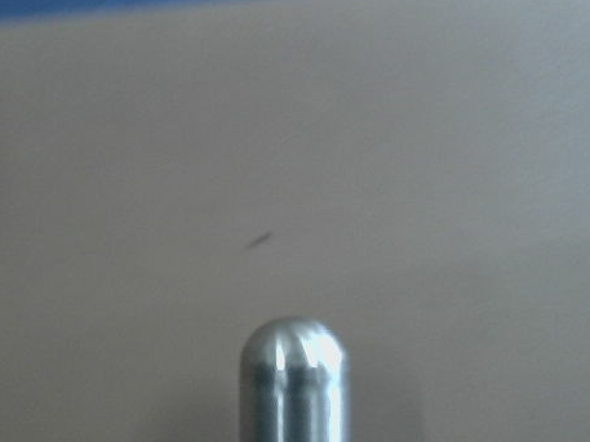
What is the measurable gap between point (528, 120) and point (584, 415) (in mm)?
89

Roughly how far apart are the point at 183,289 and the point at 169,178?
1.16 inches

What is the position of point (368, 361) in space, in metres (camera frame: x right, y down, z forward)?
(0.021, 0.039, 0.168)

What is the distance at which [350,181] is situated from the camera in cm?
16.5

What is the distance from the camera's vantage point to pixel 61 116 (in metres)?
0.150

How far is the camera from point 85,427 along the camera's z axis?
0.152 meters

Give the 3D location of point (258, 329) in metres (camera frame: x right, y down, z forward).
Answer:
(-0.010, 0.029, 0.162)

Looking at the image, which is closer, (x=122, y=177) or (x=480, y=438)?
(x=122, y=177)

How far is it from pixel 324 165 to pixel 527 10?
7.0cm

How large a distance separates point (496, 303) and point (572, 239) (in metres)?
0.029

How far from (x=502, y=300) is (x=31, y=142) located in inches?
5.32

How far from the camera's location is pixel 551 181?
0.177m

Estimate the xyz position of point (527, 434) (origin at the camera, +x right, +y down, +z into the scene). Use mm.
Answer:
(68, 63, 178)

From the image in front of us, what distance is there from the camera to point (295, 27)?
16.1 cm

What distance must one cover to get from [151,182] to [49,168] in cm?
2.6

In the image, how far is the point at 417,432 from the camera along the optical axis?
171 millimetres

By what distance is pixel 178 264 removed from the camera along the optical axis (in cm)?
15.7

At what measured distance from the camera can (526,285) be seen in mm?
176

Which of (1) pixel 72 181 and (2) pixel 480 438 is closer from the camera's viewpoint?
(1) pixel 72 181

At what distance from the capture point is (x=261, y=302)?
0.161 metres
